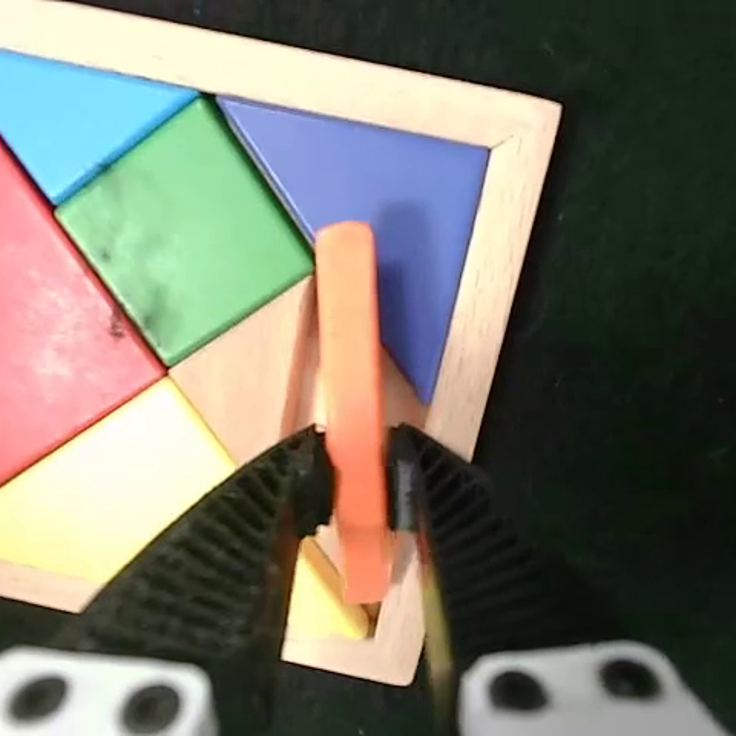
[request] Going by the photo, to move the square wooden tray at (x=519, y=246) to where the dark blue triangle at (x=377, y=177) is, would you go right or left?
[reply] left
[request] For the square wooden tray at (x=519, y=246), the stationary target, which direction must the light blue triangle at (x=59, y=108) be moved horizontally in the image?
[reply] right
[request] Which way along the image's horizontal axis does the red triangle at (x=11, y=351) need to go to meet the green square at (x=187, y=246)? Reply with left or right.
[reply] right
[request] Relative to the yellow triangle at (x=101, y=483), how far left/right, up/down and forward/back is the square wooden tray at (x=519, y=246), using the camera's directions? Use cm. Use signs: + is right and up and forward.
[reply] [8.5, 4.8, -2.0]
